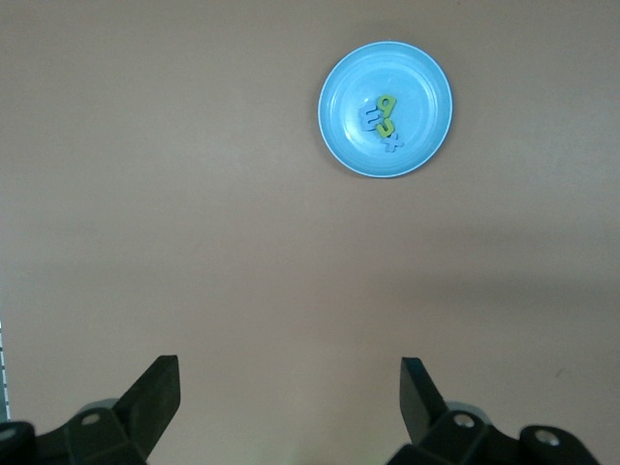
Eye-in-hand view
Q1. Tell me how far into the scene the spot at pixel (564, 20) sits, measured from the camera. (Unit: inches) Roughly is fine.
A1. 21 in.

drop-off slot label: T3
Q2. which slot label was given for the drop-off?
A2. The drop-off slot label is T3.

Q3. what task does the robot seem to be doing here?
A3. It seems to be sorting or moving small letter-shaped pieces using a plate.

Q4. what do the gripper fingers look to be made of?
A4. Black plastic or metal

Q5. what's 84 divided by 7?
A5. 12

Q6. Report the depth value at the blue plate seen at (426, 87). (Unit: inches) Roughly is fine.
A6. 22 in.

Q7. Say whether the spot at pixel (88, 405) is located less than 20 in from the camera that shot this. (Y/N)
A7. N.

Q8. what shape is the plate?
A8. The plate is round.

